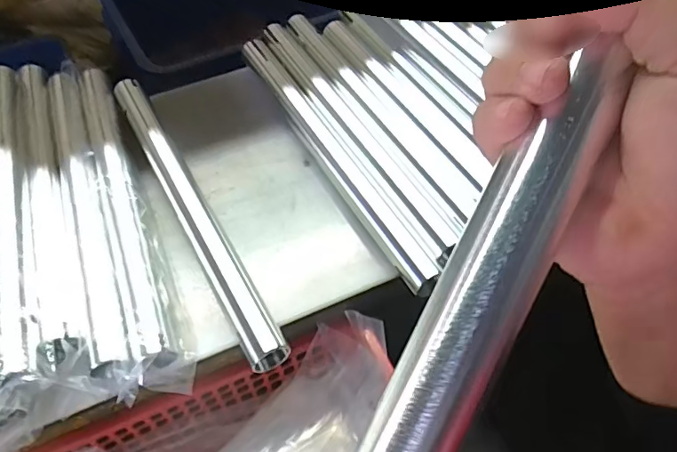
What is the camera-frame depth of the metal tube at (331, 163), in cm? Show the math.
Edge pixels: (252, 41), (427, 281)
Real size across the view ≈ 26.9 cm
Size in pixels = √((427 − 252)² + (281 − 41)²) = 297 px
Focal length ≈ 510 px
Distance = focal length × real size ÷ size in pixels = 510 × 26.9 ÷ 297 = 46.2 cm
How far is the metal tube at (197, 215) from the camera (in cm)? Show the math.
Edge pixels: (130, 79), (276, 367)
Real size across the view ≈ 27.2 cm
Size in pixels = √((276 − 130)² + (367 − 79)²) = 323 px
Distance = focal length × real size ÷ size in pixels = 510 × 27.2 ÷ 323 = 42.9 cm
